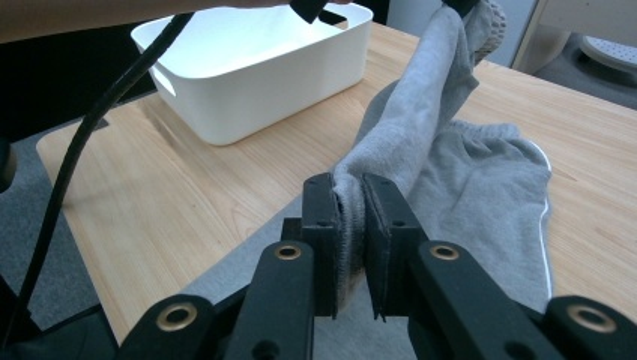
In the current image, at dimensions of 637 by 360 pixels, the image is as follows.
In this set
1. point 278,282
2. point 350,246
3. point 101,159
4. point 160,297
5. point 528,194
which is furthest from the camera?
point 101,159

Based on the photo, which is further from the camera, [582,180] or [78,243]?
[582,180]

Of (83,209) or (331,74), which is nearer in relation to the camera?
(83,209)

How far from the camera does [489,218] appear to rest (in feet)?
0.89

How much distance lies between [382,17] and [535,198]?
57.54 inches

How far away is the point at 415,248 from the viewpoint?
76 mm

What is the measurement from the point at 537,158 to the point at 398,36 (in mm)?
390

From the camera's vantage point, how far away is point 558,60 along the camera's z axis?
5.690 feet

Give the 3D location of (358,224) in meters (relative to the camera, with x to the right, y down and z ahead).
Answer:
(0.012, 0.013, 0.096)

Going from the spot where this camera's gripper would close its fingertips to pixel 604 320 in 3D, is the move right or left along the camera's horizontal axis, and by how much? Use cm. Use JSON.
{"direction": "right", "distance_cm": 3.8}

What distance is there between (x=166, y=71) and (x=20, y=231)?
1.17 metres

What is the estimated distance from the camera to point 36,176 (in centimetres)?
128.8

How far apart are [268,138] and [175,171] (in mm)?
113

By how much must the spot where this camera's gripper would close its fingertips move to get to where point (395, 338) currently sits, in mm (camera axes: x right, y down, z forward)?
(46, 105, 116)

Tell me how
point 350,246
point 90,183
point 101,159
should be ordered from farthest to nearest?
point 101,159 → point 90,183 → point 350,246

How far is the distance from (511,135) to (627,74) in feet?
6.17

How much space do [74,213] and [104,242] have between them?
0.06 meters

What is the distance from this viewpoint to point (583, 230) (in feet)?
0.96

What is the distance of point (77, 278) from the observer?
967 millimetres

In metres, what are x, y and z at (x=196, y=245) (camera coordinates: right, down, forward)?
(-0.110, 0.059, 0.295)

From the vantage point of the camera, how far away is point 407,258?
2.93 inches

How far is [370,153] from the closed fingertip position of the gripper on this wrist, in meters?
0.04

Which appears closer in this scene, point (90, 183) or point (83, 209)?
point (83, 209)

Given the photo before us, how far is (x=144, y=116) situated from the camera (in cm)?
44.5

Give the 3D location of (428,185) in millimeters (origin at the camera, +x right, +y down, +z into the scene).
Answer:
(104, 5, 306)

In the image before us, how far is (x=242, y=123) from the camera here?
380mm

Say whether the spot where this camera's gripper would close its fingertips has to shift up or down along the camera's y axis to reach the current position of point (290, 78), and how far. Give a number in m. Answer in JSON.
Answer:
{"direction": "up", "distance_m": 0.125}
